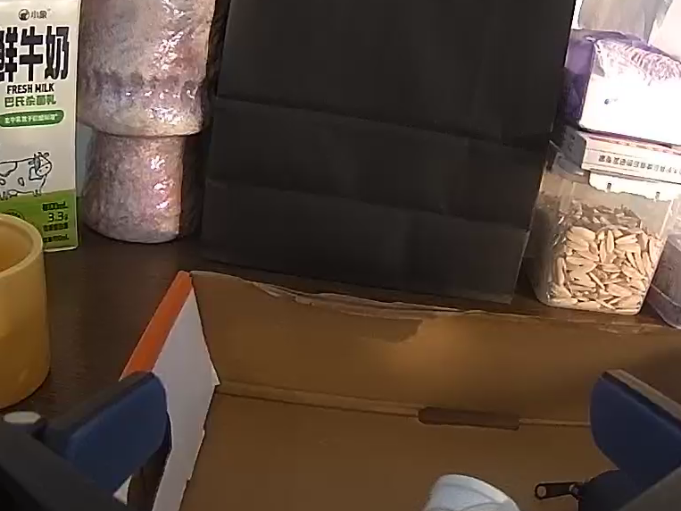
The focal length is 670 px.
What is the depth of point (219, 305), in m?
0.336
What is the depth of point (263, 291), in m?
0.335
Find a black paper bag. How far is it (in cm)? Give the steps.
Location: (401, 5)
Endpoints: (224, 43), (557, 100)
Size in pixels = √((557 − 224)² + (100 − 43)²) = 338 px
Real size ≈ 25.0 cm
Distance = focal length × real size / size in pixels = 670 × 25.0 / 338 = 49.6 cm
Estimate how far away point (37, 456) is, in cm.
7.9
